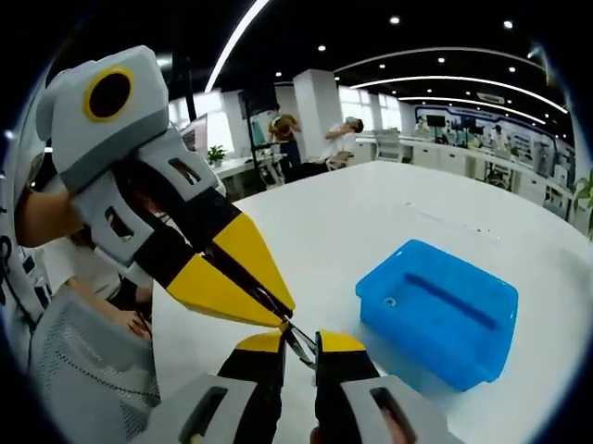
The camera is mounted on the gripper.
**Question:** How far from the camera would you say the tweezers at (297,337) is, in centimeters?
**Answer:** 9.0 centimeters

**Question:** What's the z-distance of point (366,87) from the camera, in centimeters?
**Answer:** 414.8 centimeters

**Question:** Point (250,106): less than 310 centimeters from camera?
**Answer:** yes

